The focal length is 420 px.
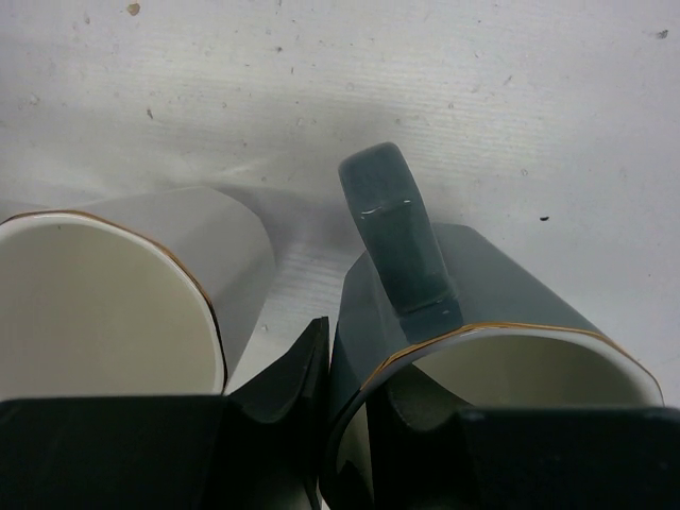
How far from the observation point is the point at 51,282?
0.14 m

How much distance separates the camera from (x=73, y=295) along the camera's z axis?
0.464 feet

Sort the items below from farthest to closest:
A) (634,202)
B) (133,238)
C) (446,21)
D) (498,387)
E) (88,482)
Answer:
(634,202)
(446,21)
(498,387)
(133,238)
(88,482)

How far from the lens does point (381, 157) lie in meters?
0.10

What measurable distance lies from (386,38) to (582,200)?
0.13m

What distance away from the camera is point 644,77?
19.2 cm

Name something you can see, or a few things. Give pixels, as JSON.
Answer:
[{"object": "cream mug", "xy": [118, 296]}, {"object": "grey mug", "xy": [500, 308]}]

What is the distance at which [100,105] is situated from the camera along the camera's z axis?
20.5 centimetres

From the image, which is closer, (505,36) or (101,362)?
(101,362)

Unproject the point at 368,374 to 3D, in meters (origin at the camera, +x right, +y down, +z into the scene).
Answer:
(0.004, 0.025, 0.094)

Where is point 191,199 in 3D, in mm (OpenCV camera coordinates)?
(-68, -27, 180)

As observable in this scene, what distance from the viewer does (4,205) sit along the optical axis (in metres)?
0.22

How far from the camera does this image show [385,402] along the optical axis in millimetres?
70

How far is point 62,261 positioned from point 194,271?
0.05m

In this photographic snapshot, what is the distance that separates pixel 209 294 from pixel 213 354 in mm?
18

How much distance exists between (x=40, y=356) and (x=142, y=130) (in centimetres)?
12.0

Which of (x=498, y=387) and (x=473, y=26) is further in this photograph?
(x=473, y=26)

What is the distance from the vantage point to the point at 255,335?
24.1 cm
